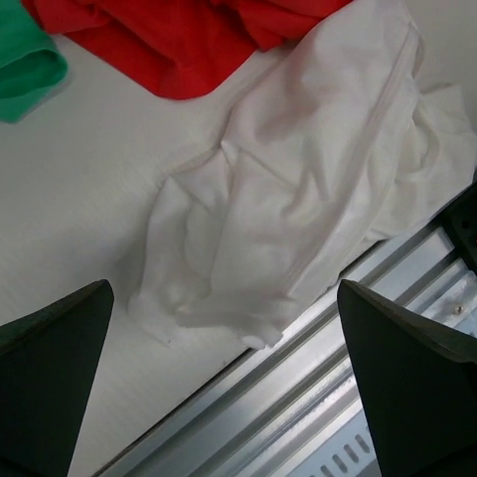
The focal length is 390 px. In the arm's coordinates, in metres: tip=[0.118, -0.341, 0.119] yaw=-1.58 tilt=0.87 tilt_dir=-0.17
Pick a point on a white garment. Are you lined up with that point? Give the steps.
White garment: pixel (305, 199)
Spot straight below the gripper: (194, 265)
Gap right in the picture ≈ 0.063 m
Gap up in the picture ≈ 0.042 m
Picture right, in the arm's axes = (cos(yaw), sin(yaw)) = (cos(-1.58), sin(-1.58)) = (-0.009, -1.000)
Picture up, in the arm's axes = (-sin(yaw), cos(yaw)) = (1.000, -0.009)
Move = gap right * picture right + gap up * picture up = 0.063 * (-0.009, -1.000) + 0.042 * (1.000, -0.009) = (0.041, -0.063) m
New position = tip + move = (0.118, -0.341) + (0.041, -0.063) = (0.159, -0.404) m
Length of the move = sqrt(0.041^2 + (-0.063)^2) = 0.075 m
Lined up (within 0.02 m)? 0.075 >= 0.02, so no
